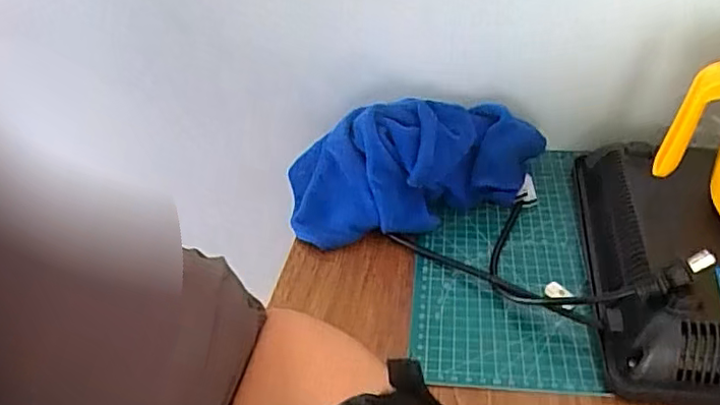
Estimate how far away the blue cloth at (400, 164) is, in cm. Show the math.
Opposite edges: (289, 185), (545, 139)
Physical size ≈ 24.0 cm
Size in pixels = √((545 - 289)² + (185 - 139)²) = 260 px
Focal length ≈ 600 px
Depth = focal length × physical size / size in pixels = 600 × 24.0 / 260 = 55.4 cm
